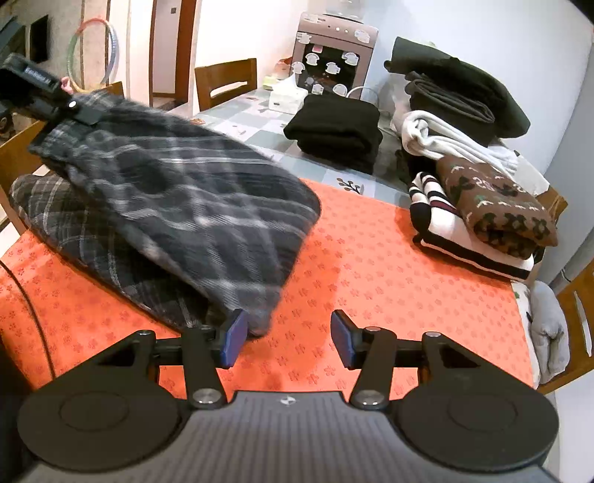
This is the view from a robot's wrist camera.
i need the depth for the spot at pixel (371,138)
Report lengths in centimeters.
Approx. 48.6 centimeters
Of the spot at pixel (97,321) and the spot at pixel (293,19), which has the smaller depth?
The spot at pixel (97,321)
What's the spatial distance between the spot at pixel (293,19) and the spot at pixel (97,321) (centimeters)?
Approx. 123.7 centimeters
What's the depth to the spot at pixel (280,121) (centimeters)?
Approx. 70.8 centimeters
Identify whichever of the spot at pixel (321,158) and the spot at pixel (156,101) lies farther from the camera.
The spot at pixel (156,101)
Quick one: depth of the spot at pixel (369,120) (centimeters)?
Approx. 50.5 centimeters
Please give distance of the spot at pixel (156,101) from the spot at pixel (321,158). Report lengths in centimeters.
Approx. 346.1 centimeters
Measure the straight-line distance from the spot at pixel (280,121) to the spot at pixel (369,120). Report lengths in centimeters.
Approx. 29.2 centimeters
